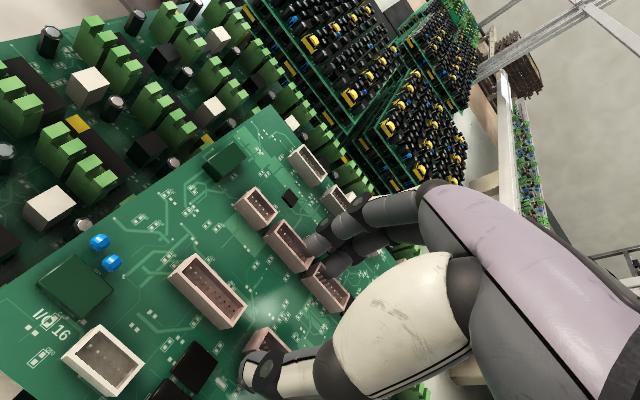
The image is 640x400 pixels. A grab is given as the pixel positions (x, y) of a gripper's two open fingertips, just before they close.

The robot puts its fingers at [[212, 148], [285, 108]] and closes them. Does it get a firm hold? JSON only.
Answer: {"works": false, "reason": "finger_hits_object"}

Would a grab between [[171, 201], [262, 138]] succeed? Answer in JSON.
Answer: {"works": true}

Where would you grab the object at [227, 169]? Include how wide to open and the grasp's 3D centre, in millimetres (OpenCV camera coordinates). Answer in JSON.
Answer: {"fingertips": [[189, 196], [249, 138]], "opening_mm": 50, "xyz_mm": [-44, -16, 159]}

